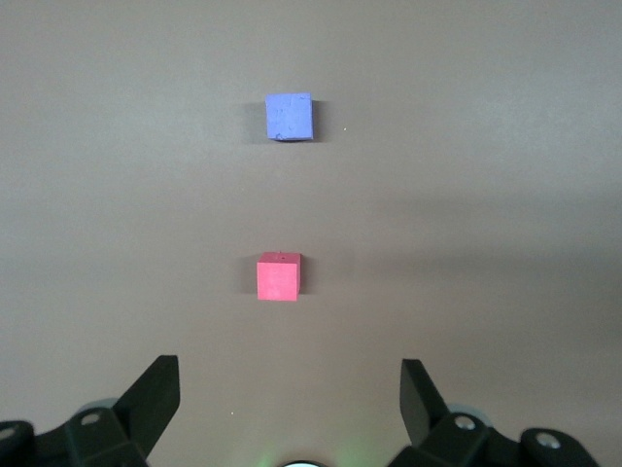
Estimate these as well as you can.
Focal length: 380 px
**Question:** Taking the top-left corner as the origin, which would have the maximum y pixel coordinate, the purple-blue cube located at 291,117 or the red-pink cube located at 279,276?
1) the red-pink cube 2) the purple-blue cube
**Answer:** 1

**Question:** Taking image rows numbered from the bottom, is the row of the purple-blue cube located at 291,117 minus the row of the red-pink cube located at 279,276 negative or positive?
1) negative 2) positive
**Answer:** 2

